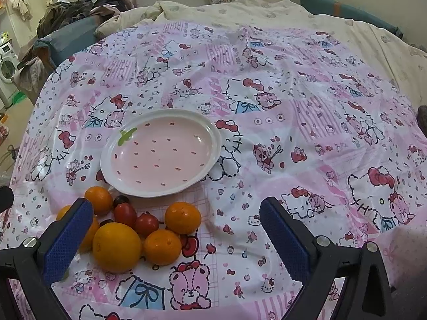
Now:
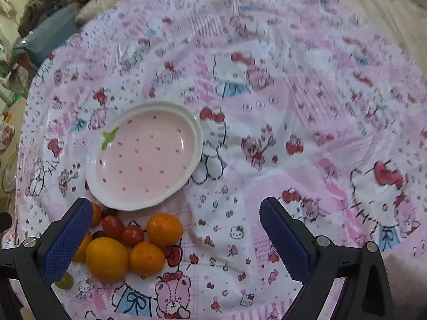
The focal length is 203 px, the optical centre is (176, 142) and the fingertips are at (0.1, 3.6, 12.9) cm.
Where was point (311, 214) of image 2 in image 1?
[318, 206]
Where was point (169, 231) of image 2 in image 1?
[190, 217]
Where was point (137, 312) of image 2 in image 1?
[148, 305]
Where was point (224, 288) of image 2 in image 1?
[245, 273]
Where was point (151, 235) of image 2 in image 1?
[171, 221]
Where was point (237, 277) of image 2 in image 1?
[257, 262]
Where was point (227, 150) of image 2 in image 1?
[241, 154]
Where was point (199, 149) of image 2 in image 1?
[217, 150]
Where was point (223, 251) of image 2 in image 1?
[242, 237]
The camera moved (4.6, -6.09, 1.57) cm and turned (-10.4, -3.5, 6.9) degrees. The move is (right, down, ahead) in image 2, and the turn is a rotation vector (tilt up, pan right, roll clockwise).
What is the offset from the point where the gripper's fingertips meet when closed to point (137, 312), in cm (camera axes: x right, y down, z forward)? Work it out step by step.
Match in image 1: (148, 305)
Lens distortion: too large to triangulate
Depth by eye ≈ 17.4 cm
Right of the camera ≈ -4.7 cm
Down from the camera ≈ 20.4 cm
Offset = (right, down, depth) - fingertips = (-4.7, 20.4, 17.4) - (0.1, 3.6, 12.9) = (-4.8, 16.8, 4.5) cm
Would the fingertips close on that exact spot? no
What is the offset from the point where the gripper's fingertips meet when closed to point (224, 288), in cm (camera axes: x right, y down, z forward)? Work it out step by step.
Match in image 1: (245, 273)
Lens distortion: too large to triangulate
Depth by eye ≈ 17.0 cm
Right of the camera ≈ 5.0 cm
Down from the camera ≈ 15.5 cm
Offset = (right, down, depth) - fingertips = (5.0, 15.5, 17.0) - (0.1, 3.6, 12.9) = (4.9, 11.9, 4.1) cm
Would the fingertips close on that exact spot? no
